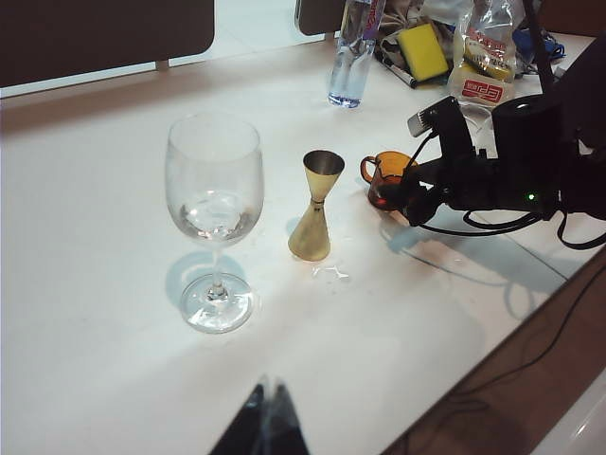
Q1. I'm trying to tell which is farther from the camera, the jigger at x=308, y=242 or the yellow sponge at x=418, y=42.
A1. The yellow sponge.

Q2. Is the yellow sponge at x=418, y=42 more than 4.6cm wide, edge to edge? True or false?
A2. True.

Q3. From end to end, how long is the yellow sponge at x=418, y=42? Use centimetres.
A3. 10.1cm.

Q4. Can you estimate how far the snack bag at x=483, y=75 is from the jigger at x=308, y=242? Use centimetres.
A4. 52.6cm.

